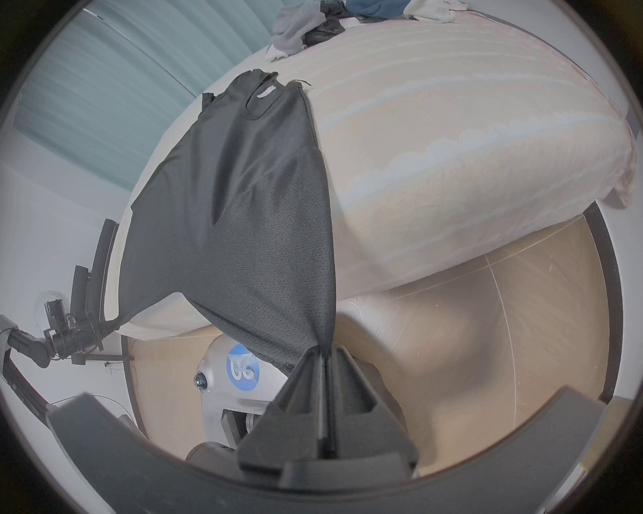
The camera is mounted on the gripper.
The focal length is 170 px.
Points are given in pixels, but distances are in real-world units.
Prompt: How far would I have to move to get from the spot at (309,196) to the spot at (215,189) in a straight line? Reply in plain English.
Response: Close to 12.2 cm.

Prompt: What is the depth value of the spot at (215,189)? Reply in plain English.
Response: The depth is 16.1 cm.

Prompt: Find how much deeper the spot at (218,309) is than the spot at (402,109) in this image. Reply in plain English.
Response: by 3.3 cm

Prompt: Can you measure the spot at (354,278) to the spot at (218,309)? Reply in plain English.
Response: It comes to 13.5 cm.

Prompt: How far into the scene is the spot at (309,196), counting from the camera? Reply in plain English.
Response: 11.1 cm from the camera.

